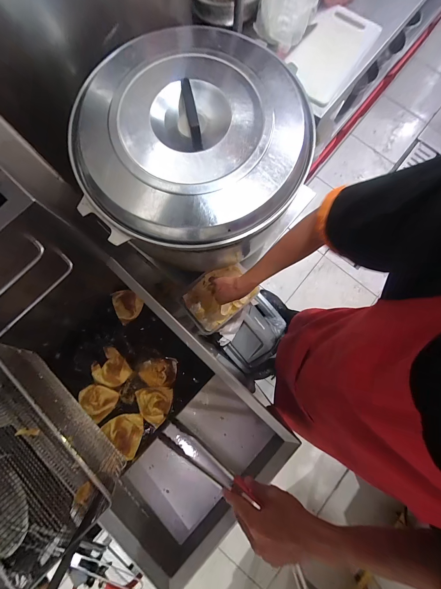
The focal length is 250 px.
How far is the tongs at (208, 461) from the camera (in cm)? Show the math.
Edges: (163, 429), (259, 506)
Real size ≈ 22.8 cm
Apparent size = √((259 − 163)² + (506 − 429)²) = 123 px
Depth = focal length × real size ÷ apparent size = 250 × 22.8 ÷ 123 = 46.3 cm
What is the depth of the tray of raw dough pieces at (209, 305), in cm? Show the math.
Edges: (189, 313), (242, 270)
Real size ≈ 22.6 cm
Apparent size = √((242 − 189)² + (313 − 270)²) = 68 px
Depth = focal length × real size ÷ apparent size = 250 × 22.6 ÷ 68 = 83.1 cm
